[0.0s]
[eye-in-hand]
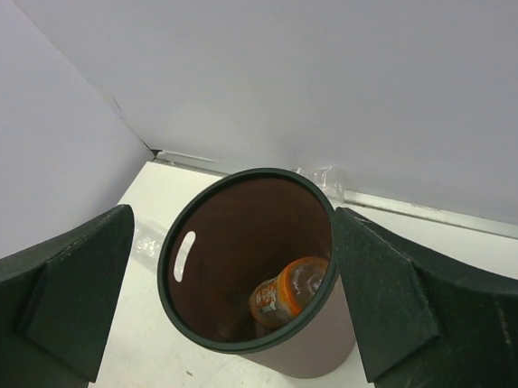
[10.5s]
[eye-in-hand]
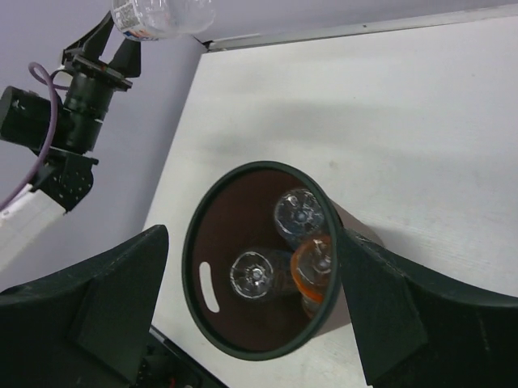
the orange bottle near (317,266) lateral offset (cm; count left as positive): -6.2
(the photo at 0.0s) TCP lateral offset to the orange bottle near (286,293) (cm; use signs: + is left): -5.2
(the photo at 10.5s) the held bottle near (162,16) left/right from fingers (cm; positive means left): +10.5
